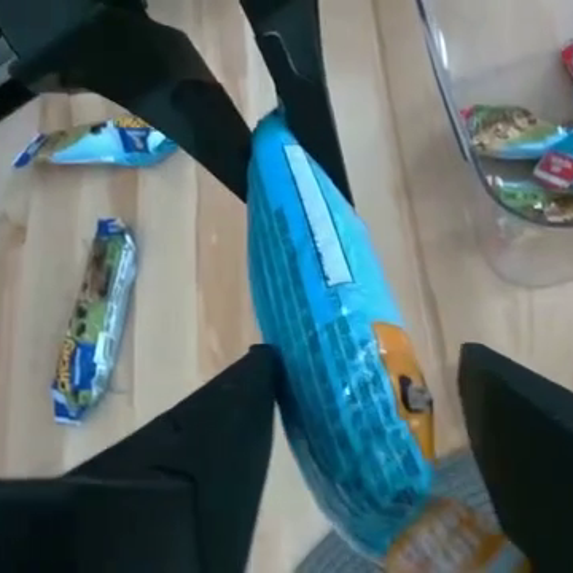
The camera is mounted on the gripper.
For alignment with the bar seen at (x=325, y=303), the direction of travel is left.
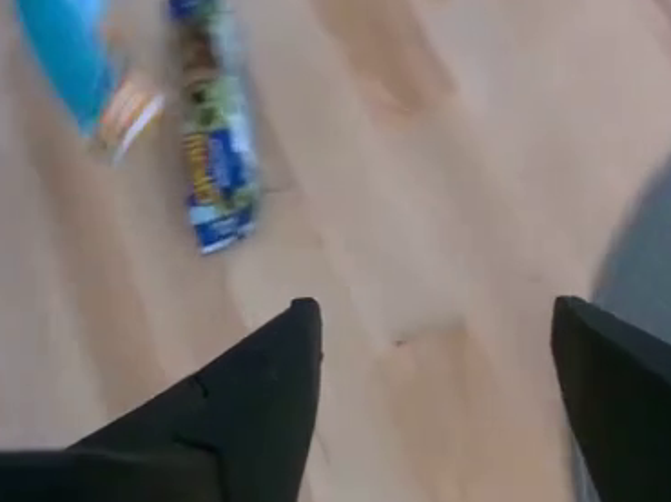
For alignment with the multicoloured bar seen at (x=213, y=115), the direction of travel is left.
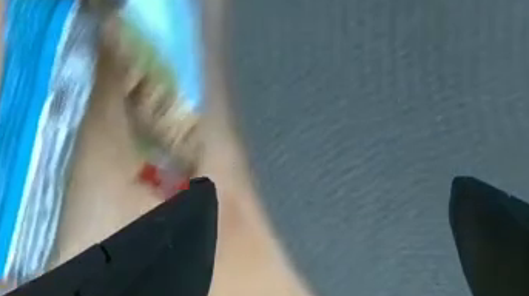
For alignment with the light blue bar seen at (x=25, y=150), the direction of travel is left.
